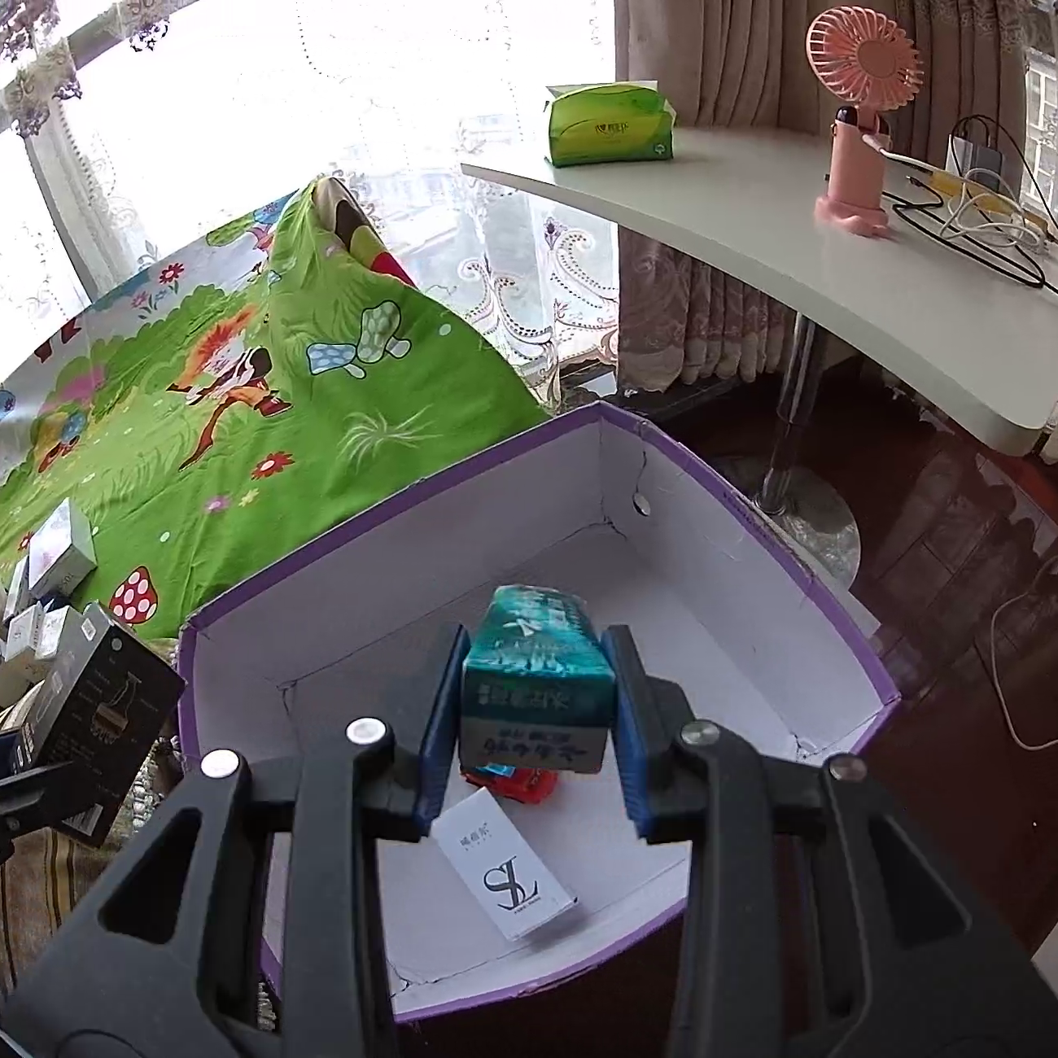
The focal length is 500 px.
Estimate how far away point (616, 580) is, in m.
0.35
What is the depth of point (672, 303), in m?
0.93
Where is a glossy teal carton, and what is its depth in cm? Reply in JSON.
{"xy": [536, 675], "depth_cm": 9.7}
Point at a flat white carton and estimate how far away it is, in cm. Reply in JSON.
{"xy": [509, 874], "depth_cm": 20.7}
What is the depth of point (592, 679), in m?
0.10
